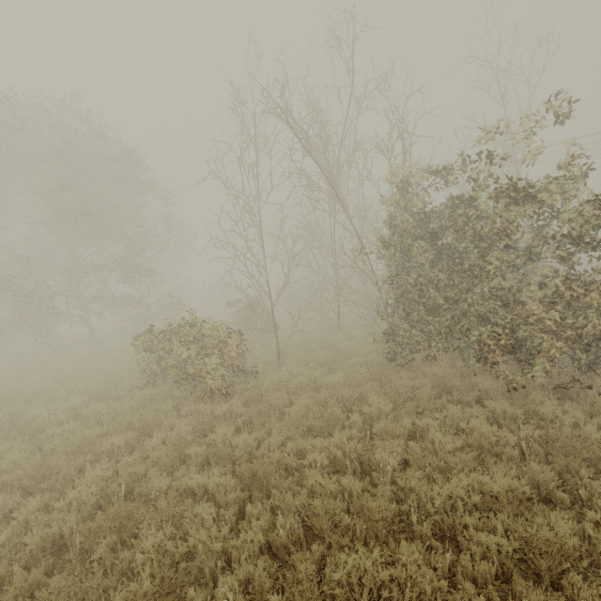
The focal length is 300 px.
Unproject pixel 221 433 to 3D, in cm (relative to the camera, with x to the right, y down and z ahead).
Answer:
(-180, 302, 682)

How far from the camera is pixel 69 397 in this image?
393 inches

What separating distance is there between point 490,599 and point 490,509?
5.00 feet

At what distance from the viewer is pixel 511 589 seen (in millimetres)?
3432

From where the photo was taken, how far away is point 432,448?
18.3ft

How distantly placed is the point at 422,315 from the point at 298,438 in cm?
470

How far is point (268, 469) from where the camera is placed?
16.6 feet

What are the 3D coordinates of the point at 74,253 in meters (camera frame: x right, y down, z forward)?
(-14.39, -3.02, 19.14)

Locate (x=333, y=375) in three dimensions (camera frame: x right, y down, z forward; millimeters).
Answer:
(1038, 2325, 9359)

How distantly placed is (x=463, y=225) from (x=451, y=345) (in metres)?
3.10

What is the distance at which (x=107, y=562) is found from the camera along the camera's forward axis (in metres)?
4.05

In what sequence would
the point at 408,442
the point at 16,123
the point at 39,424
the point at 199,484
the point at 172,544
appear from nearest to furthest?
the point at 172,544, the point at 199,484, the point at 408,442, the point at 39,424, the point at 16,123

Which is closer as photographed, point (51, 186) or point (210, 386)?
point (210, 386)

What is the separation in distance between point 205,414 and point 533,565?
6.32m

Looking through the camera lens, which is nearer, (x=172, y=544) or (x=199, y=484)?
(x=172, y=544)

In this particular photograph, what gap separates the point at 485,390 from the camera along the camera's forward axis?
8211 mm

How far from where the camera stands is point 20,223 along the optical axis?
27.6 meters

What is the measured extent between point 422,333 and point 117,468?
7.87 meters

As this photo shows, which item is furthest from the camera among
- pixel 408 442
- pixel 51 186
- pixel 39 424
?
pixel 51 186

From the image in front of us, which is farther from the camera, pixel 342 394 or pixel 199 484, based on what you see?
pixel 342 394

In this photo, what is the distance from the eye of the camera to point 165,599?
145 inches

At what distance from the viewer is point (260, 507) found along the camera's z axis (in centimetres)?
448

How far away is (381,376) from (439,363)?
2.07 meters
